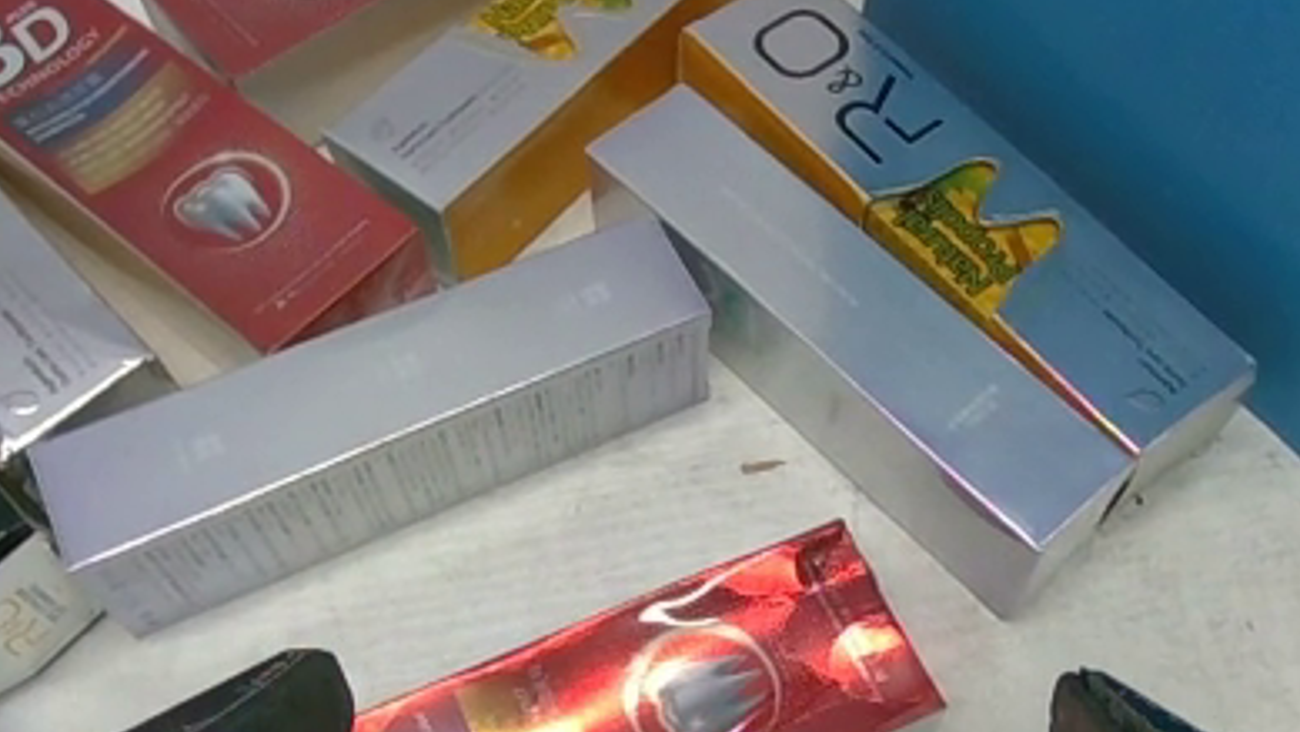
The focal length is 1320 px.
If a curtain were drawn across the photo starting from the right edge, would the red box located at x=138, y=145 be hidden before the centre is?
no
If the silver toothpaste box located at x=198, y=496 were pushed sideways toward the image's middle, would it go right or left?
right
